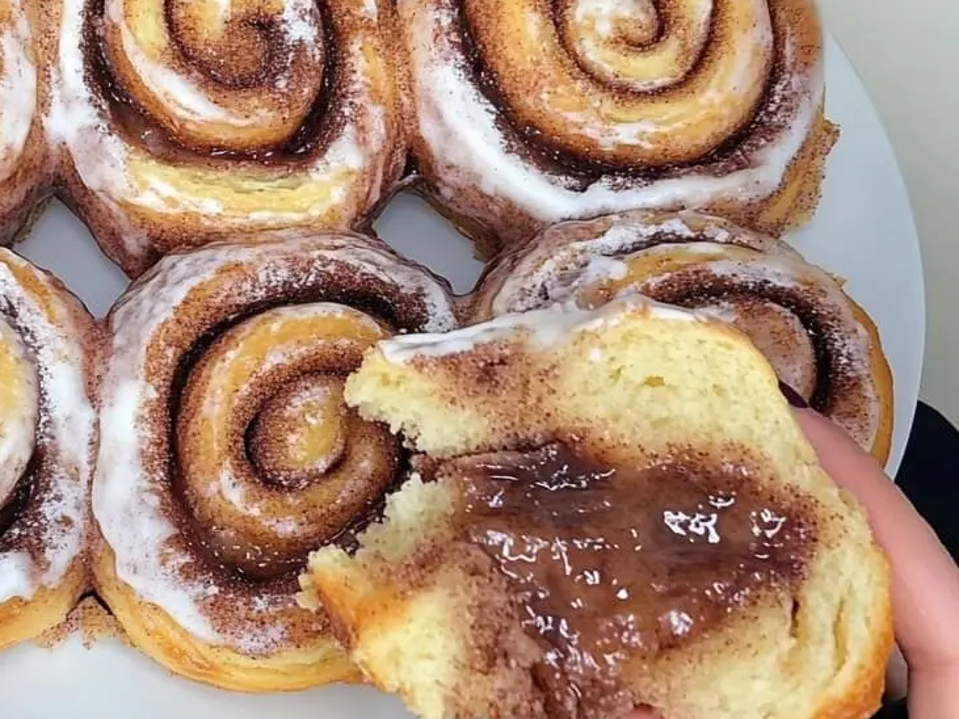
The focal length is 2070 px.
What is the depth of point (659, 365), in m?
0.393
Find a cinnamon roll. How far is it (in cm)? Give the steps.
Pixel: (245, 445)
Endpoints: (185, 675), (298, 235)
Size in pixels = √((298 − 185)² + (675 − 235)²) = 454 px
True size ≈ 9.5 cm
Distance = focal length × true size ÷ size in pixels = 2070 × 9.5 ÷ 454 = 43.3 cm
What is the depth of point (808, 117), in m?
0.468
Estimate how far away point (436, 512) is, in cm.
39.1
